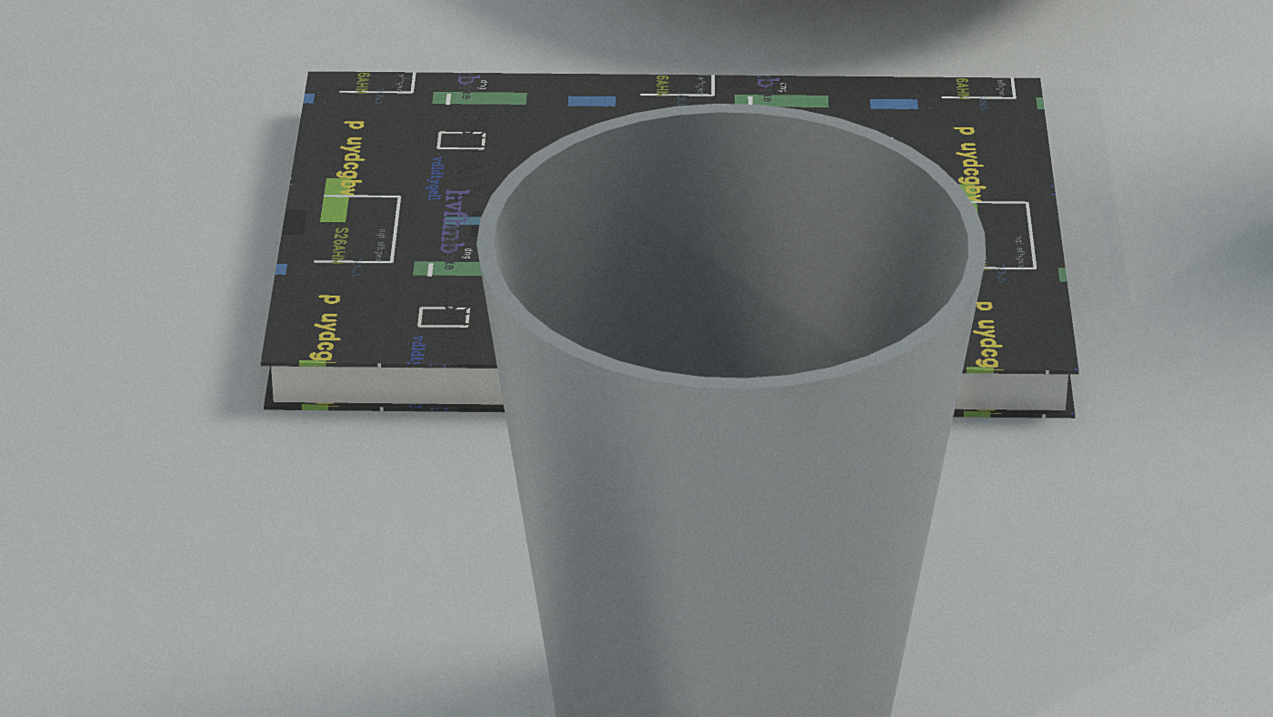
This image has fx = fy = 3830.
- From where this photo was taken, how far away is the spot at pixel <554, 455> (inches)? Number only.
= 25.9
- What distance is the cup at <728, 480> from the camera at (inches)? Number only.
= 25.4
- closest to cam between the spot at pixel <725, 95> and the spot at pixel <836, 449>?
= spot at pixel <836, 449>
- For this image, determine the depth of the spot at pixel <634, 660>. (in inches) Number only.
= 26.8
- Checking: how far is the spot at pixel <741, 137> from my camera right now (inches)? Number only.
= 27.6
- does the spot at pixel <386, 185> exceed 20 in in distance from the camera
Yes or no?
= Yes.
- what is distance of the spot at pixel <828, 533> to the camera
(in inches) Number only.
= 25.9
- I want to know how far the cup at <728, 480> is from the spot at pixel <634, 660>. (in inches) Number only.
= 2.0
